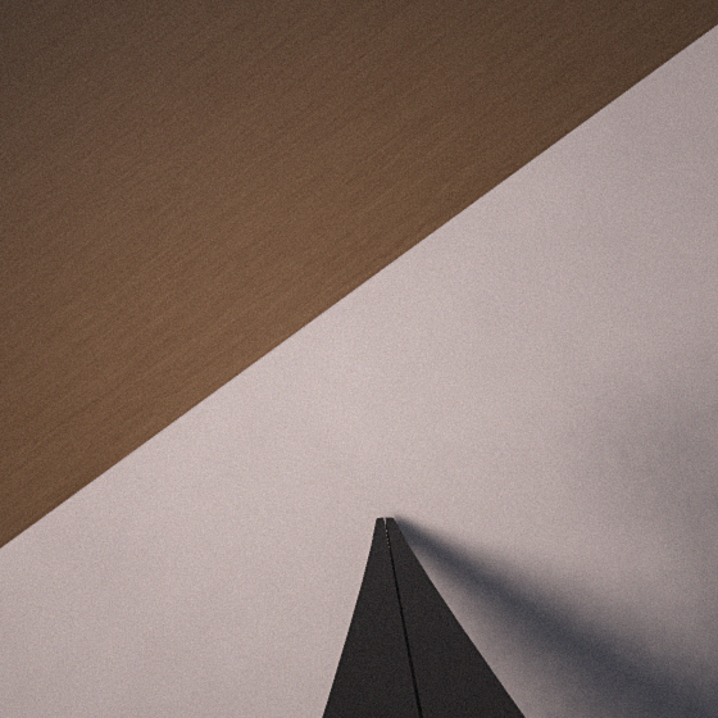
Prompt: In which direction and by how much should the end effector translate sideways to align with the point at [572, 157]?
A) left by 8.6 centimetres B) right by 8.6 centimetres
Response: B

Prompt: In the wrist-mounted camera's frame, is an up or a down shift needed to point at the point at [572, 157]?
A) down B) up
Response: B

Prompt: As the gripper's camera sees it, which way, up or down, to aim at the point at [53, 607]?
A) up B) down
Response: B

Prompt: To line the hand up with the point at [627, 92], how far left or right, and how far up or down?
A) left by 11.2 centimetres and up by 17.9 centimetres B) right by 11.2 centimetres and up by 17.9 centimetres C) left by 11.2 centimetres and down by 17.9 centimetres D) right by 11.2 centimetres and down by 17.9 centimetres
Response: B

